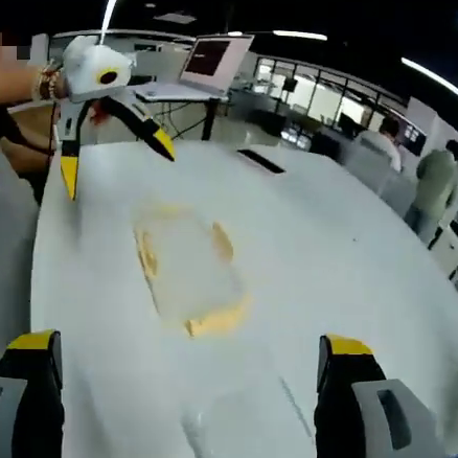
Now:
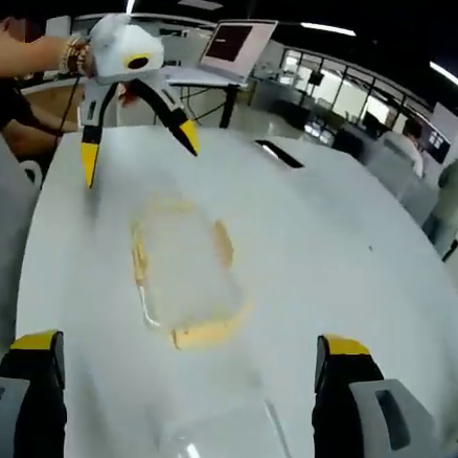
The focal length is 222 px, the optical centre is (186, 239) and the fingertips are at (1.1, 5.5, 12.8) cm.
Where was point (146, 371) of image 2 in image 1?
[165, 360]
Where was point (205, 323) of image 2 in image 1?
[214, 314]
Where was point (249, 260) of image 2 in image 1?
[248, 258]
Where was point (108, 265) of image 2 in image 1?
[114, 267]
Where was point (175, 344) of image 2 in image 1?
[189, 334]
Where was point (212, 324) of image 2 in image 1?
[221, 315]
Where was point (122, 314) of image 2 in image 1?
[136, 310]
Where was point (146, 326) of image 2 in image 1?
[160, 319]
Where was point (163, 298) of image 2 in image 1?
[173, 294]
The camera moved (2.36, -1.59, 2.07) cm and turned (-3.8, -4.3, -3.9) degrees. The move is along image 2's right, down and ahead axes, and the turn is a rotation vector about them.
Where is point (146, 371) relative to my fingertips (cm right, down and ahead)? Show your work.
In image 1: (165, 360)
Lens distortion: large, but it has little effect on this depth
With the camera's turn undone = (165, 360) rotated by (3.8, 4.3, 3.9) degrees = (175, 340)
Parallax in y = 340 - 371 = -31 px
Pixels from centre = 340 - 239 = 101 px
Depth = (focal length * move down - pixels from centre * move ahead) / parallax = (222 * (-1.59) - 101 * 2.07) / (-31) = (-352.98 - 209.07) / (-31) = -562.05 / (-31) = 18.1 cm
Right of the camera ~ -3.7 cm
Down from the camera ~ 12.5 cm
Offset = (right, down, depth) - fingertips = (-3.7, 12.5, 18.1) - (1.1, 5.5, 12.8) = (-4.8, 7.0, 5.3) cm
Between the fingers? no
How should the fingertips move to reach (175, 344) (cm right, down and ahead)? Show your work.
In image 1: (189, 334)
Lens distortion: small
With the camera's turn undone = (189, 334) rotated by (3.8, 4.3, 3.9) degrees = (200, 318)
Parallax in y = 318 - 344 = -26 px
Pixels from centre = 318 - 239 = 79 px
Depth = (focal length * move down - pixels from centre * move ahead) / parallax = (222 * (-1.59) - 79 * 2.07) / (-26) = (-352.98 - 163.53) / (-26) = -516.51 / (-26) = 19.9 cm
Right of the camera ~ -1.1 cm
Down from the camera ~ 10.2 cm
Offset = (right, down, depth) - fingertips = (-1.1, 10.2, 19.9) - (1.1, 5.5, 12.8) = (-2.2, 4.7, 7.1) cm
Between the fingers? no
